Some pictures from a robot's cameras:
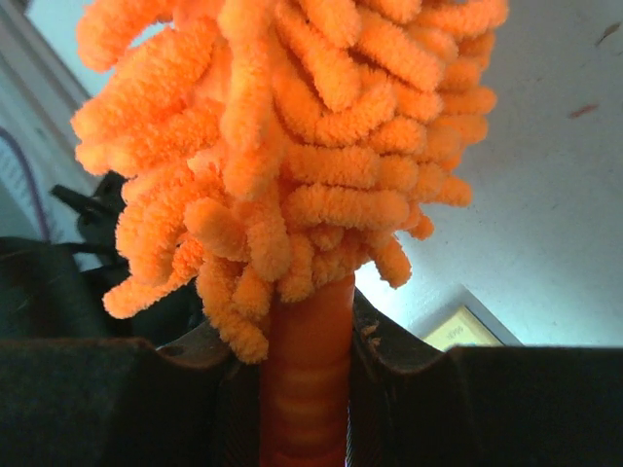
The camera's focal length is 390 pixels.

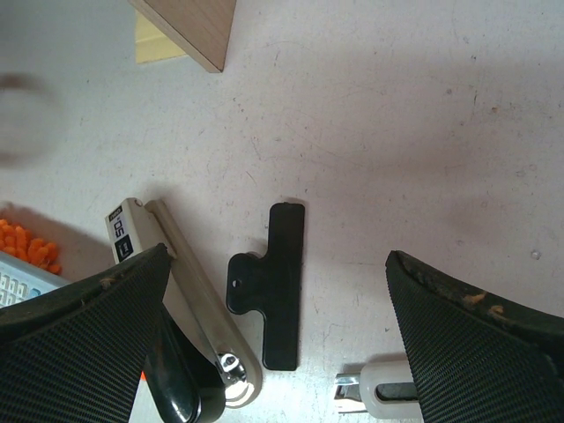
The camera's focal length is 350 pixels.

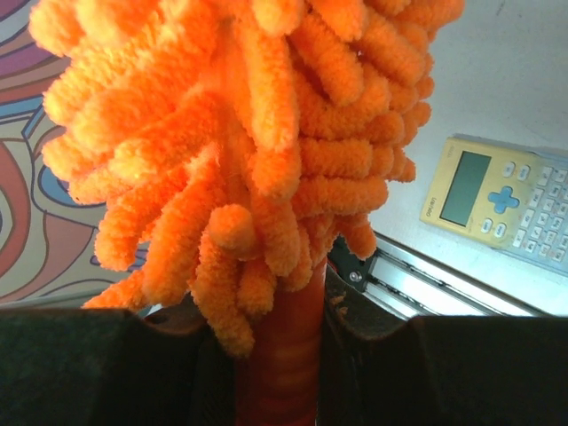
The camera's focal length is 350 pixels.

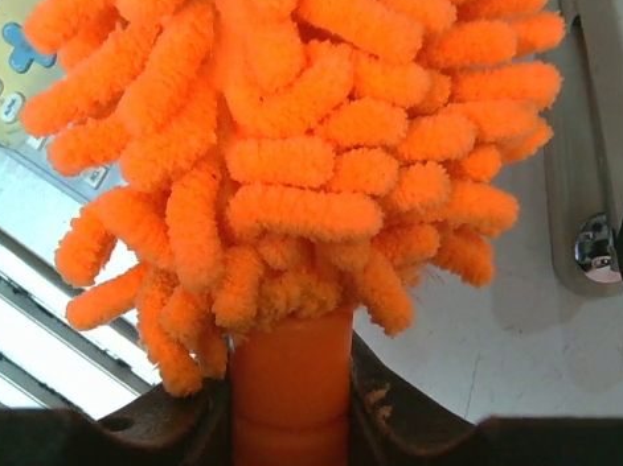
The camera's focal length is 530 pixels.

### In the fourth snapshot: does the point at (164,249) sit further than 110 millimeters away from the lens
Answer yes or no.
no

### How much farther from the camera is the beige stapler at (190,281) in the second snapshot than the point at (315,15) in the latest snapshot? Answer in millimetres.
156 millimeters

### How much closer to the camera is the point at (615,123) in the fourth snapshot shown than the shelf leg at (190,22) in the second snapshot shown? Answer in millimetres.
44 millimeters

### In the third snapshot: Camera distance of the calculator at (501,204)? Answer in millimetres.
272 millimeters

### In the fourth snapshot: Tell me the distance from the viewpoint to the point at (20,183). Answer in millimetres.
215 millimeters

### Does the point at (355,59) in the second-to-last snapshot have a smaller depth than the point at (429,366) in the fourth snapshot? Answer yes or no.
yes

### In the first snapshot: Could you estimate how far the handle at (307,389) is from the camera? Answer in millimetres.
92 millimeters

